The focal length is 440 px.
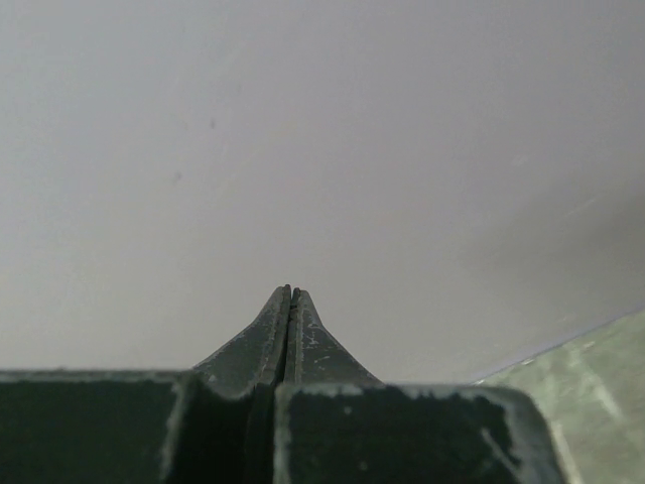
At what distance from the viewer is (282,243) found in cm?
25.6

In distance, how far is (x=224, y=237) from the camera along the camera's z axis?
251 mm

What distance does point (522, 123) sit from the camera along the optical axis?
0.206 m

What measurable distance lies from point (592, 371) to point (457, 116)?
0.683 feet

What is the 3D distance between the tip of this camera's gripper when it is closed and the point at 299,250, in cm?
11.2

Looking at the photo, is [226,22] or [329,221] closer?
[226,22]

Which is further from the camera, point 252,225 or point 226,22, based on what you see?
point 252,225

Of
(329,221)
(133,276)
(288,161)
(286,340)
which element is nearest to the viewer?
(286,340)

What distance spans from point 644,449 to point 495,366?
4.18 inches

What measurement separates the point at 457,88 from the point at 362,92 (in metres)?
0.042

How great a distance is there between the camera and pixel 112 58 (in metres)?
0.177

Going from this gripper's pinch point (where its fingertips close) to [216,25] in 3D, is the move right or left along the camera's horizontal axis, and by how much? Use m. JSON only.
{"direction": "left", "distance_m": 0.032}

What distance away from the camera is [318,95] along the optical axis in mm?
192

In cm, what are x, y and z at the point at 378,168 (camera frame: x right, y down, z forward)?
(2.8, -3.7, 22.0)

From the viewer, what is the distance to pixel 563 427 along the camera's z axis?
28.9 centimetres

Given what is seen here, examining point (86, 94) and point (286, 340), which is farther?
point (86, 94)

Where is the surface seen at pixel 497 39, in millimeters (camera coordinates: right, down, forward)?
(71, -82, 178)

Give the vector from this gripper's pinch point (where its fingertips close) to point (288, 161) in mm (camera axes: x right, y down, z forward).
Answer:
(-7, -58, 67)

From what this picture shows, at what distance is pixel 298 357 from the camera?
8.6 cm

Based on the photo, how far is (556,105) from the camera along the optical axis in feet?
0.656

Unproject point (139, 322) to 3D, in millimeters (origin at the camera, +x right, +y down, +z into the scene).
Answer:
(-132, 58, 310)

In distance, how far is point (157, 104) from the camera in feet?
0.629

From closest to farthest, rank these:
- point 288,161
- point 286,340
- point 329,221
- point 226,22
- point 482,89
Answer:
1. point 286,340
2. point 226,22
3. point 482,89
4. point 288,161
5. point 329,221

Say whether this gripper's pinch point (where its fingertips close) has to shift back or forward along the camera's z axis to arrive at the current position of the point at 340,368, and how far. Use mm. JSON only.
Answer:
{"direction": "back", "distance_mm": 69}

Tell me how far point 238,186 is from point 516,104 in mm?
139

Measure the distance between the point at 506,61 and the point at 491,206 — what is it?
0.265ft

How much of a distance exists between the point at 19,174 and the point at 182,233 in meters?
0.086
